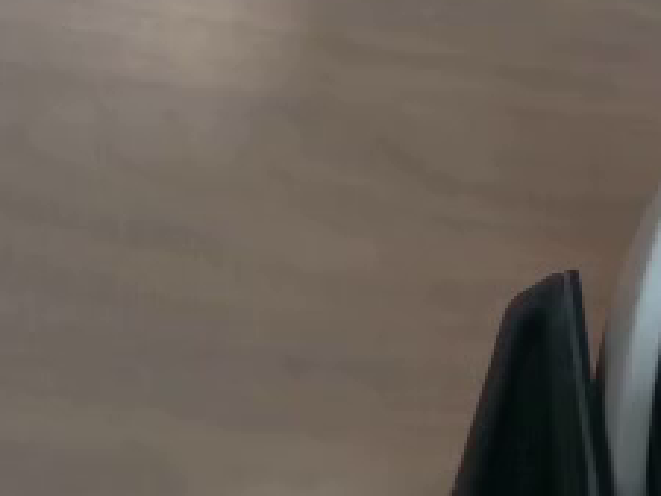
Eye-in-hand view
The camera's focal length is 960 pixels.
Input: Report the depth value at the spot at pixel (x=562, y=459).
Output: About 3.1 inches
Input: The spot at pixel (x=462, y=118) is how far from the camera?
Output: About 5.5 inches
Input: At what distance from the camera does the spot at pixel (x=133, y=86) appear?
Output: About 5.3 inches
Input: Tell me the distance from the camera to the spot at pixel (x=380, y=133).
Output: About 5.4 inches
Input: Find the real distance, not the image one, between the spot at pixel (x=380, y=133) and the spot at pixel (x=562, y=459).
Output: About 2.6 inches
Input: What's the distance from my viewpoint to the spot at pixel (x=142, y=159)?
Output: About 5.2 inches
